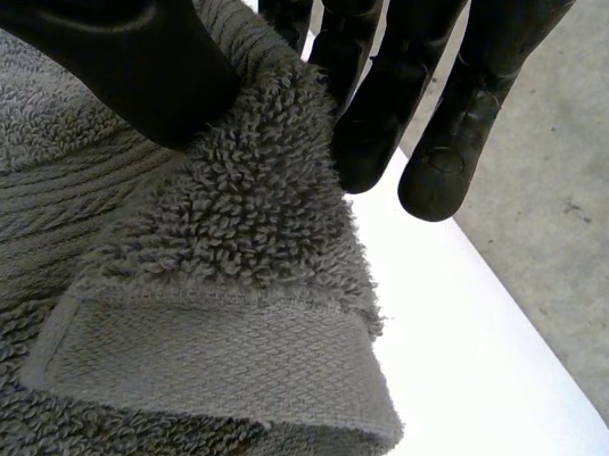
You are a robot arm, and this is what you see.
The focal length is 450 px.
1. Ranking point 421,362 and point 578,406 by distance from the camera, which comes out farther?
Point 578,406
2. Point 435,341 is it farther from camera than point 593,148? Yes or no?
No
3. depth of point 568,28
Approximately 44.1 cm
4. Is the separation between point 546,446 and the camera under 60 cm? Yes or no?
Yes
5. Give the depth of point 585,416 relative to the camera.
Approximately 46.3 cm
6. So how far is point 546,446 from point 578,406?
Approximately 15.5 cm
